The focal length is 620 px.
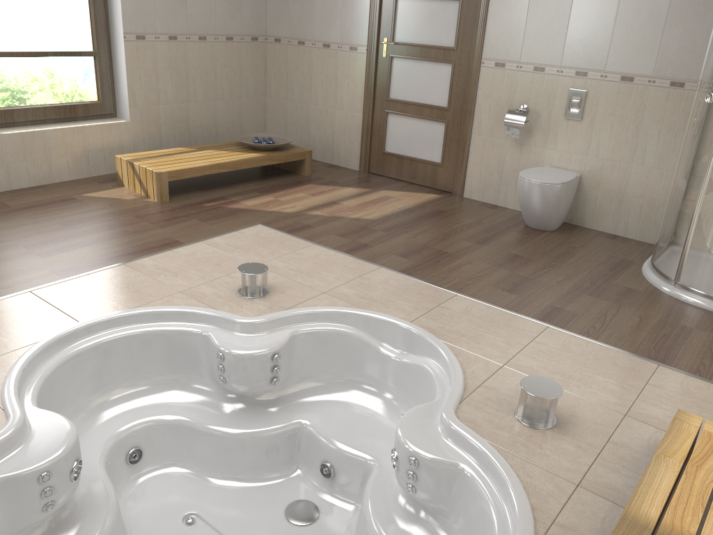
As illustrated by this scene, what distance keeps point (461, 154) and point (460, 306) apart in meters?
2.13

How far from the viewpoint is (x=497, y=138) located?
15.4ft

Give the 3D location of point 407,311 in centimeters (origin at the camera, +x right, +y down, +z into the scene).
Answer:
(25, 21, 301)

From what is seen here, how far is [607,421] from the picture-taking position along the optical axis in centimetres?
227

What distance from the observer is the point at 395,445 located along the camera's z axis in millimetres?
2237

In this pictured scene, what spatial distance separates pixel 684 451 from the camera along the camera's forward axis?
1.91m

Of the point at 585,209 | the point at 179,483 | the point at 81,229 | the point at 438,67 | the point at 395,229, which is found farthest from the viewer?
the point at 438,67

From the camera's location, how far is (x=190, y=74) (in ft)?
17.4

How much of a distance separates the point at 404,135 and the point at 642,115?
1901mm

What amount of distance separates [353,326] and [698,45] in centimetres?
275

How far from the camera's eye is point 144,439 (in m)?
2.74

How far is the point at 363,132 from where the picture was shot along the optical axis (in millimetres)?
5430

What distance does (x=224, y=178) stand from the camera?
5.06m

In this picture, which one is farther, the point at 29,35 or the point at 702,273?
the point at 29,35

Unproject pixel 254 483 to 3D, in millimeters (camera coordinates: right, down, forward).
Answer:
(-453, 961, 2745)

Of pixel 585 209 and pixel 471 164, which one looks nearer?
pixel 585 209

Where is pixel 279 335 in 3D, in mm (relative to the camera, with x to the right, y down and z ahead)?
(-350, 308, 2806)

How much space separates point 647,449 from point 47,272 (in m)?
2.85

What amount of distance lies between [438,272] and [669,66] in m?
1.99

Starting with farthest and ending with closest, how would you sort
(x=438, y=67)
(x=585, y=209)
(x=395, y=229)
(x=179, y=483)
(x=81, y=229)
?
(x=438, y=67) > (x=585, y=209) > (x=395, y=229) > (x=81, y=229) > (x=179, y=483)

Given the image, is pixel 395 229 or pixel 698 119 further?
pixel 395 229

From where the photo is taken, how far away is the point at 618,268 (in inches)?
147

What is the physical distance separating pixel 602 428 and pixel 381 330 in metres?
1.07
